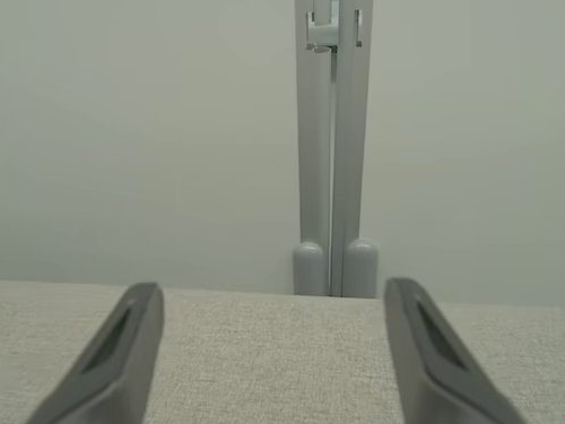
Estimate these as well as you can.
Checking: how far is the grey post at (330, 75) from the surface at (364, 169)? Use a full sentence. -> The Euclidean distance from the grey post at (330, 75) to the surface at (364, 169) measures 11.3 centimetres.
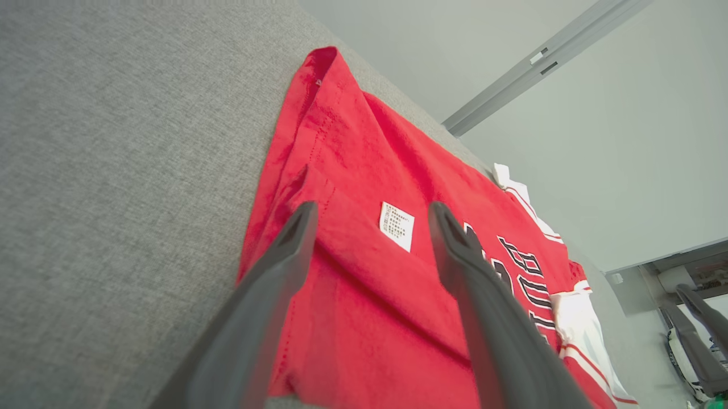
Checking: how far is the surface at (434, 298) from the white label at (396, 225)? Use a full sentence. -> The Euclidean distance from the surface at (434, 298) to the white label at (396, 225) measures 4.9 centimetres.
